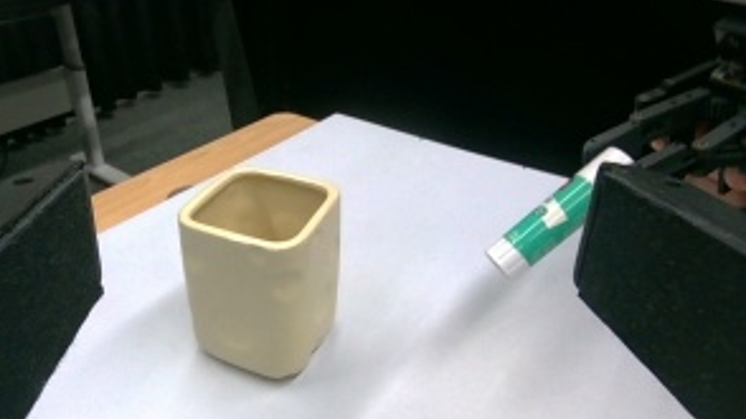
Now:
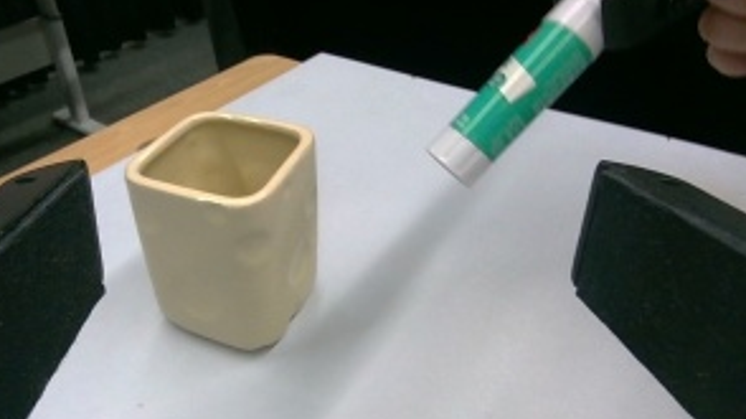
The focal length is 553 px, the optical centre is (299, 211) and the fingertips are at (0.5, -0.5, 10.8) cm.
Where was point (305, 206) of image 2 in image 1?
[330, 252]
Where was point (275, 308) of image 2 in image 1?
[301, 341]
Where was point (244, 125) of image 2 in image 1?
[278, 181]
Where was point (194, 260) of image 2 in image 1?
[233, 295]
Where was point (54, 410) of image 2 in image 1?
out of view
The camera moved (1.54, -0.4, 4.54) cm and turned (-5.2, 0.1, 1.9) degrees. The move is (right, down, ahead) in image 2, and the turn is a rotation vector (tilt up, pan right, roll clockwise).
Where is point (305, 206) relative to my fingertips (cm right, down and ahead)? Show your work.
In image 1: (330, 252)
Lens distortion: small
Corrected for the turn = (330, 252) rotated by (5.2, -0.1, -1.9) degrees = (329, 201)
Shift in x = 329 - 305 = 24 px
Pixels from centre = 329 - 299 = 30 px
Depth = (focal length * move right - pixels from centre * move ahead) / shift = (553 * 1.54 - 30 * 4.54) / 24 = (851.62 - 136.2) / 24 = 715.42 / 24 = 29.8 cm
Right of the camera = (x - centre x) * depth / focal length = (305 - 299) * 29.8 / 553 = 0.3 cm
Down from the camera = (y - centre y) * depth / focal length = (206 - 211) * 29.8 / 553 = -0.3 cm
From the fingertips = (right, down, depth) - fingertips = (0.3, -0.3, 29.8) - (0.5, -0.5, 10.8) = (-0.2, 0.2, 19.0) cm
Would closing now pinch that exact spot? no
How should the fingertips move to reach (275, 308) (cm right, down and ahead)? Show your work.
In image 1: (301, 341)
Lens distortion: small
Corrected for the turn = (301, 341) rotated by (5.2, -0.1, -1.9) degrees = (303, 289)
Shift in x = 303 - 275 = 28 px
Pixels from centre = 303 - 299 = 4 px
Depth = (focal length * move right - pixels from centre * move ahead) / shift = (553 * 1.54 - 4 * 4.54) / 28 = (851.62 - 18.16) / 28 = 833.46 / 28 = 29.8 cm
Right of the camera = (x - centre x) * depth / focal length = (275 - 299) * 29.8 / 553 = -1.3 cm
Down from the camera = (y - centre y) * depth / focal length = (308 - 211) * 29.8 / 553 = 5.2 cm
From the fingertips = (right, down, depth) - fingertips = (-1.3, 5.2, 29.8) - (0.5, -0.5, 10.8) = (-1.8, 5.7, 19.0) cm
Would closing now pinch that exact spot? no
